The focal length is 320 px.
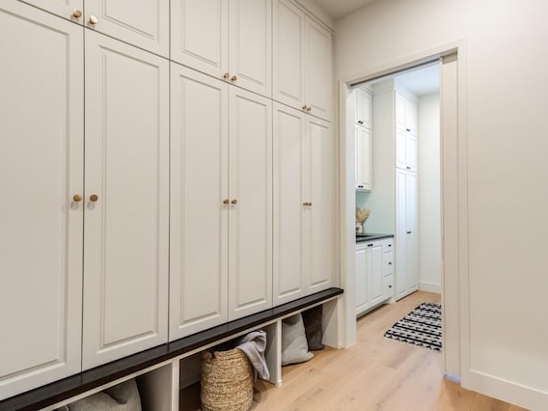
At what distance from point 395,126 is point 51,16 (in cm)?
374

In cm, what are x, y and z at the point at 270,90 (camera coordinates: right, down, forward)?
(-2, -80, 224)

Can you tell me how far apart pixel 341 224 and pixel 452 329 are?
3.59 feet

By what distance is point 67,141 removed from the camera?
1.36m

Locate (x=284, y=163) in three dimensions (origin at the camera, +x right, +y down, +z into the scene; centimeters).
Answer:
(7, -30, 234)

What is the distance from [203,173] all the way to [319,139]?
1.19 m

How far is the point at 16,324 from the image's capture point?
1.24 meters

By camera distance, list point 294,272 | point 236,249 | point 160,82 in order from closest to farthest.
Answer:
point 160,82, point 236,249, point 294,272

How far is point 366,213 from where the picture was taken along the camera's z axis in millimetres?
4067

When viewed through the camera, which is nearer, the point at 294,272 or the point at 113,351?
the point at 113,351

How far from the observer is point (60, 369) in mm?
1335

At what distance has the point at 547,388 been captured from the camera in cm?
180

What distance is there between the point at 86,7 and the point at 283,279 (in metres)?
1.87

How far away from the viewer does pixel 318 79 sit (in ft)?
8.75

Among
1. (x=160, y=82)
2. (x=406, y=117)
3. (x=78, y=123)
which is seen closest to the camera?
(x=78, y=123)

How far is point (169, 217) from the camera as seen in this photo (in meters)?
1.68

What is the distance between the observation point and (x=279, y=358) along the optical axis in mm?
2144

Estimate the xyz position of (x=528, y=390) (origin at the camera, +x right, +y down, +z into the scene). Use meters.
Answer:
(1.49, 1.08, 1.86)

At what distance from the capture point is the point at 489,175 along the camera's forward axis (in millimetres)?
2005

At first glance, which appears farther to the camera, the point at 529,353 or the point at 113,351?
the point at 529,353

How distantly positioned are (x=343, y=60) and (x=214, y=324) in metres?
2.31

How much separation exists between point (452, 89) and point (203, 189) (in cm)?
179

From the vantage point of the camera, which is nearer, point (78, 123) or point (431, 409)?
point (78, 123)
